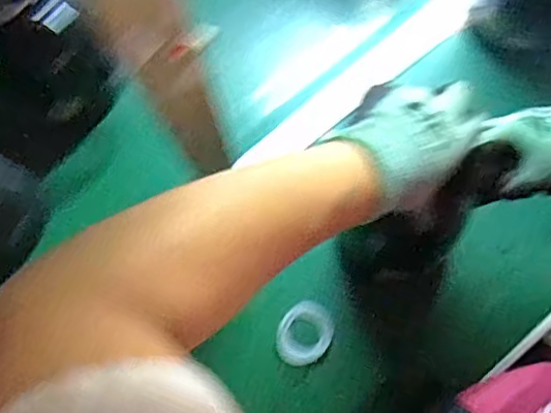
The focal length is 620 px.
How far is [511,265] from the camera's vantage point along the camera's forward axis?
0.710m

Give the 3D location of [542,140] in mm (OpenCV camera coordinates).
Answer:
(219, -54, 506)

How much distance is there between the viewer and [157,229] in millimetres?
279

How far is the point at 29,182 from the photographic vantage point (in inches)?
26.90

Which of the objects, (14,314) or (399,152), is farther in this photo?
(399,152)

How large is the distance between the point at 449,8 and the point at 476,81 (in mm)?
105

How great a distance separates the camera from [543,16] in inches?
29.24

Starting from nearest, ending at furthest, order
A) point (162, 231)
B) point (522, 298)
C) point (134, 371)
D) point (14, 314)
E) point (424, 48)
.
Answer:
point (134, 371) < point (14, 314) < point (162, 231) < point (522, 298) < point (424, 48)

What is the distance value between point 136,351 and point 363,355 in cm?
53.5

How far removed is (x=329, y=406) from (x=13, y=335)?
1.780 feet

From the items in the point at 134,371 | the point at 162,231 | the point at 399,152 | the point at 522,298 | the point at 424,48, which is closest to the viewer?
the point at 134,371

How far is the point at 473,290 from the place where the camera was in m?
0.722

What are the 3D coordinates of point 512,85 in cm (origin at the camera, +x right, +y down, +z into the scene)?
(31.2, -16.0, 81.2)

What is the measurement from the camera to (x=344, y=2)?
876 millimetres

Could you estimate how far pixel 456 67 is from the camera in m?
0.799

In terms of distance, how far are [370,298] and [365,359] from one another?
72 millimetres

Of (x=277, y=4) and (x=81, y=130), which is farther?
(x=277, y=4)

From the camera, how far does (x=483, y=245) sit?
713 millimetres

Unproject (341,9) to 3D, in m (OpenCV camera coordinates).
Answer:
(0.094, -0.278, 0.878)

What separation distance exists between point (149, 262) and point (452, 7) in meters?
0.691

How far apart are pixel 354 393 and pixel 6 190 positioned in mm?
446

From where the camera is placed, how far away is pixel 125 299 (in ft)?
0.815

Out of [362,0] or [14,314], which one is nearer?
[14,314]
